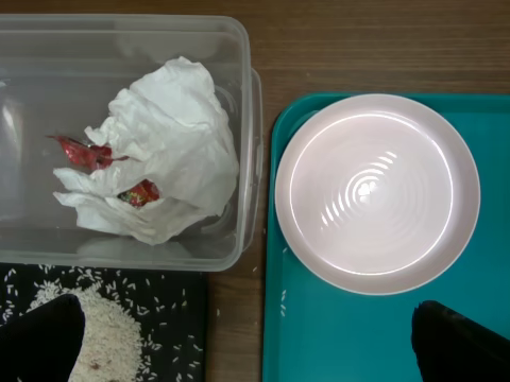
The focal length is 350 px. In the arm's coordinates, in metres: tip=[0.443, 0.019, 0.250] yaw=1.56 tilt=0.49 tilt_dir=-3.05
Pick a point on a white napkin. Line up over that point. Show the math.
White napkin: pixel (165, 128)
Spot straight below the gripper: (261, 234)
Gap right in the picture ≈ -0.091 m
Gap up in the picture ≈ 0.100 m
Picture right, in the arm's axes = (cos(yaw), sin(yaw)) = (cos(1.56), sin(1.56)) = (0.011, 1.000)
Picture up, in the arm's axes = (-sin(yaw), cos(yaw)) = (-1.000, 0.011)
Move = gap right · picture right + gap up · picture up = -0.091 · (0.011, 1.000) + 0.100 · (-1.000, 0.011) = (-0.101, -0.090) m
Target = tip + move = (0.443, 0.019) + (-0.101, -0.090) = (0.342, -0.071) m
Distance to move = √((-0.101)² + (-0.090)²) = 0.135 m
Lined up before the move (within 0.02 m)? 0.135 ≥ 0.02, so no
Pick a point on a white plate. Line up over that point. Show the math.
White plate: pixel (377, 186)
Spot straight below the gripper: (261, 234)
Gap right in the picture ≈ 0.111 m
Gap up in the picture ≈ 0.049 m
Picture right, in the arm's axes = (cos(yaw), sin(yaw)) = (cos(1.56), sin(1.56)) = (0.011, 1.000)
Picture up, in the arm's axes = (-sin(yaw), cos(yaw)) = (-1.000, 0.011)
Move = gap right · picture right + gap up · picture up = 0.111 · (0.011, 1.000) + 0.049 · (-1.000, 0.011) = (-0.048, 0.112) m
Target = tip + move = (0.443, 0.019) + (-0.048, 0.112) = (0.395, 0.131) m
Distance to move = √((-0.048)² + 0.112²) = 0.122 m
Lined up before the move (within 0.02 m)? 0.122 ≥ 0.02, so no
